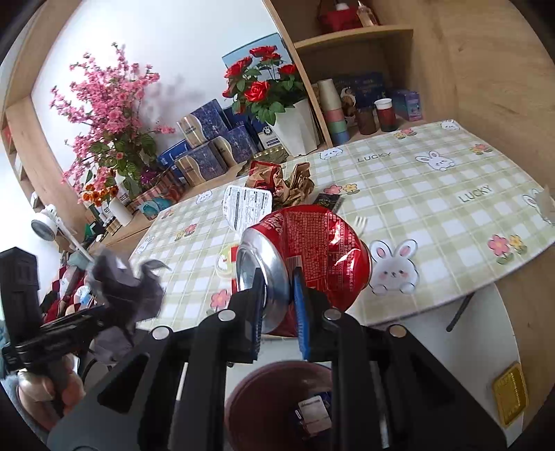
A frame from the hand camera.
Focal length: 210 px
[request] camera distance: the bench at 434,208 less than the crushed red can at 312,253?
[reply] no
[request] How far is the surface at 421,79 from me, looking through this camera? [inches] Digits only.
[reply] 20
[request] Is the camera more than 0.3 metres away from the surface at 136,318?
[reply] no
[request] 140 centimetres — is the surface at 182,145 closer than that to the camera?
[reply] yes
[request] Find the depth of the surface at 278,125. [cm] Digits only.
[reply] 67
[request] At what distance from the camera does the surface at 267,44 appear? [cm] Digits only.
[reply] 67
